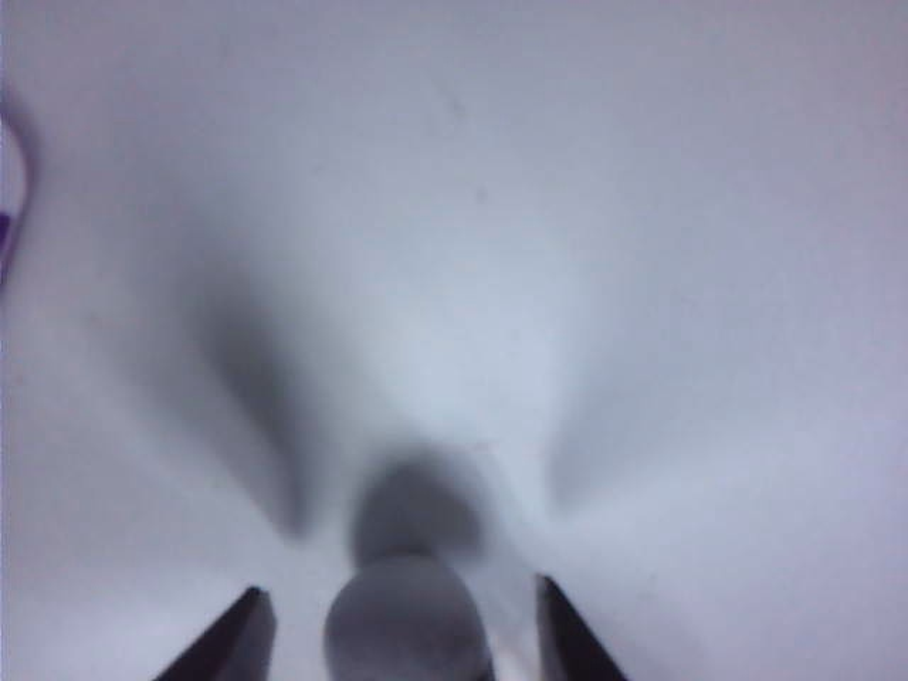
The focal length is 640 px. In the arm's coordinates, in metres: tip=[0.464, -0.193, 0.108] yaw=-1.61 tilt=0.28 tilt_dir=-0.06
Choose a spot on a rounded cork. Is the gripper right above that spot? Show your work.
Rounded cork: pixel (403, 627)
Where the gripper would land: (404, 586)
Gap right in the picture ≈ 0.000 m
Gap up in the picture ≈ -0.004 m
Picture right, in the arm's axes = (cos(yaw), sin(yaw)) = (cos(-1.61), sin(-1.61)) = (-0.039, -0.999)
Picture up, in the arm's axes = (-sin(yaw), cos(yaw)) = (0.999, -0.039)
Move = gap right * picture right + gap up * picture up = 0.000 * (-0.039, -0.999) + (-0.004) * (0.999, -0.039) = (-0.004, 0.000) m
Goal = tip + move = (0.464, -0.193) + (-0.004, 0.000) = (0.460, -0.193) m
Length of the move = sqrt((-0.004)^2 + 0.000^2) = 0.004 m
Lined up (within 0.02 m)? 0.004 < 0.02, so yes
